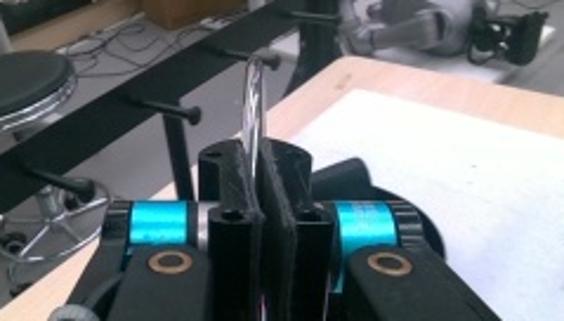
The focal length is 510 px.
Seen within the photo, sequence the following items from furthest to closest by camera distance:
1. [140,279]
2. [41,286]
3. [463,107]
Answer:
1. [463,107]
2. [41,286]
3. [140,279]

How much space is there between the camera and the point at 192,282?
6.9 centimetres

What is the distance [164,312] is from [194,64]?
0.757 ft

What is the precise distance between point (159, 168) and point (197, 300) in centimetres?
158.0

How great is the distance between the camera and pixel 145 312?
0.201 feet

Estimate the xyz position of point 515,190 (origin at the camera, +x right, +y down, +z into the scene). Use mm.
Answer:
(195, 26, 466)

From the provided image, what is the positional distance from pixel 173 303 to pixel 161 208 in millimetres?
29

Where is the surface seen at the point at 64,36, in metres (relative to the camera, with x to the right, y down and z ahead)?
(-1.136, -0.652, 2.572)

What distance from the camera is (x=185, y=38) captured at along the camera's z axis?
249.9 centimetres

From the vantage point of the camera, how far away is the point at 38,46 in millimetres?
2493

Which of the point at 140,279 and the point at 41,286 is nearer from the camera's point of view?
the point at 140,279

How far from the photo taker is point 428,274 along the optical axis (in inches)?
2.92

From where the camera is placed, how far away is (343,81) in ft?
2.189

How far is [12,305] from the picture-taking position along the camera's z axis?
1.306 ft

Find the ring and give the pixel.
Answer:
(253, 95)

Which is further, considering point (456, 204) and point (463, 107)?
point (463, 107)

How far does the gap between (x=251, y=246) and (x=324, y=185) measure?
0.265 m

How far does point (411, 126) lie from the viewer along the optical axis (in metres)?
0.555
